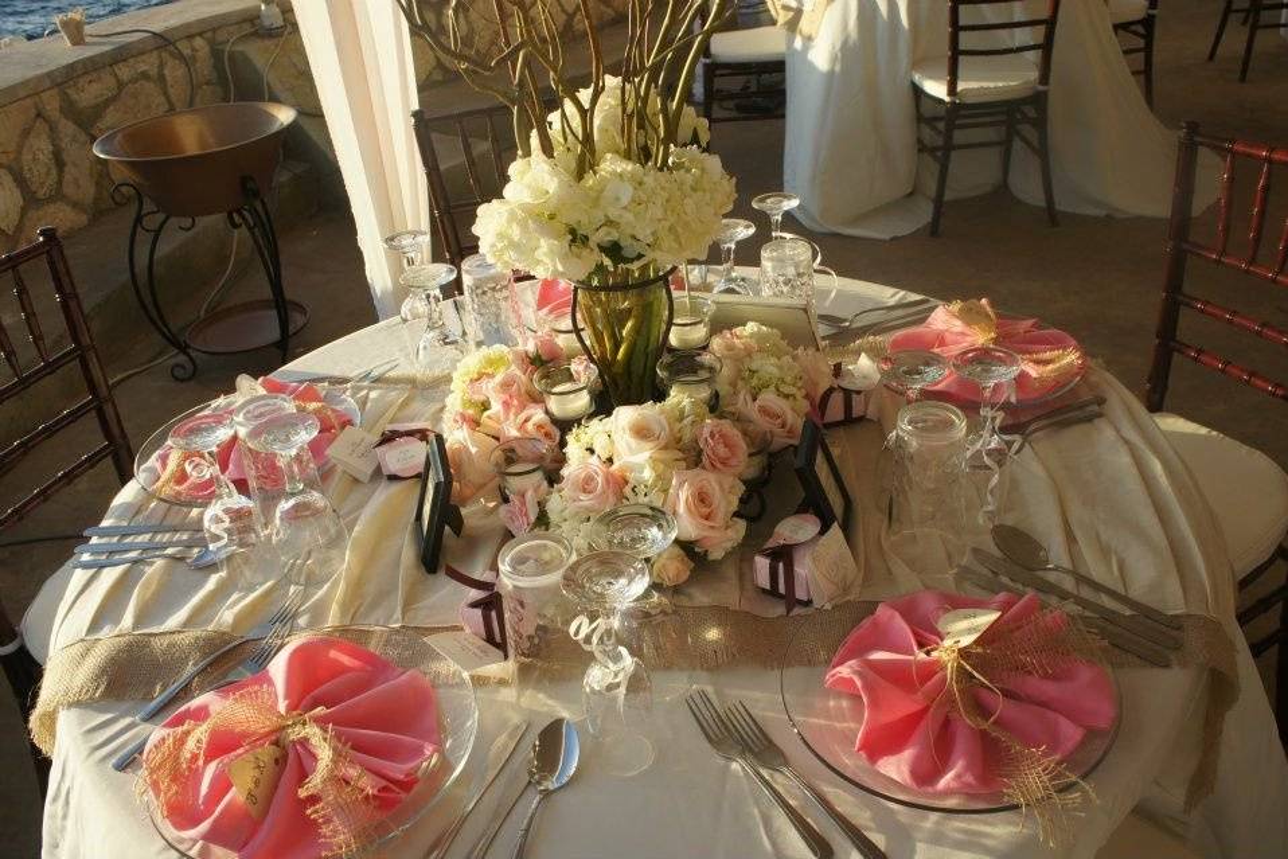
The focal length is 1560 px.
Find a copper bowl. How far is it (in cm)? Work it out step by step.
Position in the image: (199, 155)
Edge pixels: (97, 155), (280, 141)
Size in the image = √((280 - 97)² + (155 - 141)²) = 184 px
Physical size ≈ 40.7 cm
Distance = focal length × physical size / size in the image = 1560 × 40.7 / 184 = 345.1 cm
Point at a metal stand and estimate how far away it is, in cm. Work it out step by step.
Position in the image: (192, 338)
Edge pixels: (117, 184), (284, 359)
Size in the image = √((284 - 117)² + (359 - 184)²) = 242 px
Physical size ≈ 61.6 cm
Distance = focal length × physical size / size in the image = 1560 × 61.6 / 242 = 397.1 cm
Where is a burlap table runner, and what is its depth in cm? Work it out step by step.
Position in the image: (562, 658)
Edge pixels: (46, 666), (1232, 658)
Size in the image = √((1232 - 46)² + (666 - 658)²) = 1186 px
Physical size ≈ 123.1 cm
Distance = focal length × physical size / size in the image = 1560 × 123.1 / 1186 = 161.9 cm
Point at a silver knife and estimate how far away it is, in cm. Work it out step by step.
Position in the image: (1085, 619)
Edge pixels: (959, 567), (1171, 662)
Size in the image = √((1171 - 959)² + (662 - 567)²) = 232 px
Physical size ≈ 23.3 cm
Distance = focal length × physical size / size in the image = 1560 × 23.3 / 232 = 156.7 cm
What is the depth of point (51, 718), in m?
1.619
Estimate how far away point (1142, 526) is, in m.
1.724
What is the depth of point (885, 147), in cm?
450.2
